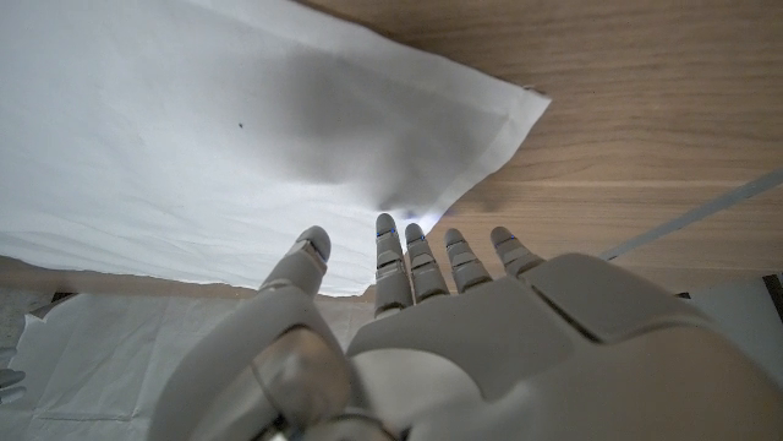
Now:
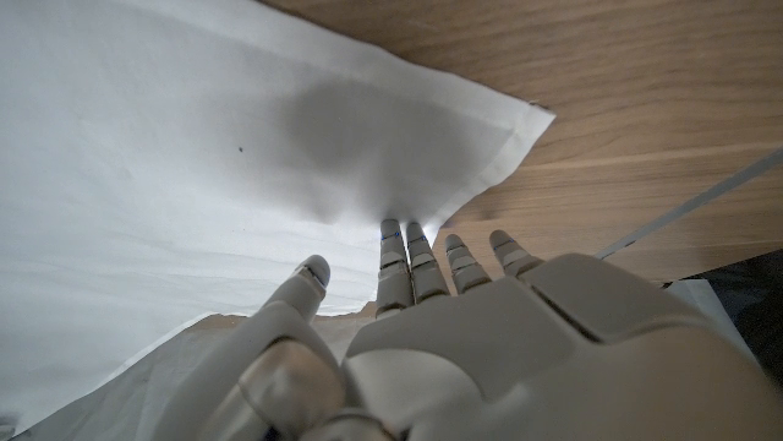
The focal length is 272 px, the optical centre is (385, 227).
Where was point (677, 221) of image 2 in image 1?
[654, 241]
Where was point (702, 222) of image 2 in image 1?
[678, 245]
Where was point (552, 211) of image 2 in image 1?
[536, 222]
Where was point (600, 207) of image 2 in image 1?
[580, 223]
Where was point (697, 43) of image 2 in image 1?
[653, 98]
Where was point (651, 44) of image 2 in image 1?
[614, 95]
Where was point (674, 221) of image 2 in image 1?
[651, 241]
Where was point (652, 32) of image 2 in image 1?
[614, 86]
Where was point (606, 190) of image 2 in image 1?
[585, 208]
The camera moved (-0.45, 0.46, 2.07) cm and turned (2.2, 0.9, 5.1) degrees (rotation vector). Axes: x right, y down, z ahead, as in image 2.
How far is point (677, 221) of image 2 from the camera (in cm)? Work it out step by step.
In image 1: (654, 241)
Lens distortion: small
With the camera's turn undone = (654, 241) rotated by (-2.2, -0.9, -5.1) degrees = (647, 228)
Shift in x = 647 - 677 = -30 px
Pixels from centre = 647 - 385 = 262 px
Depth = (focal length * move right - pixels from centre * move ahead) / shift = (272 * (-0.45) - 262 * 2.07) / (-30) = (-122.4 - 542.34) / (-30) = -664.74 / (-30) = 22.2 cm
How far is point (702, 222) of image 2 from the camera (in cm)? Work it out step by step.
In image 1: (678, 245)
Lens distortion: small
With the camera's turn undone = (678, 245) rotated by (-2.2, -0.9, -5.1) degrees = (670, 230)
Shift in x = 670 - 702 = -32 px
Pixels from centre = 670 - 385 = 285 px
Depth = (focal length * move right - pixels from centre * move ahead) / shift = (272 * (-0.45) - 285 * 2.07) / (-32) = (-122.4 - 589.95) / (-32) = -712.35 / (-32) = 22.3 cm
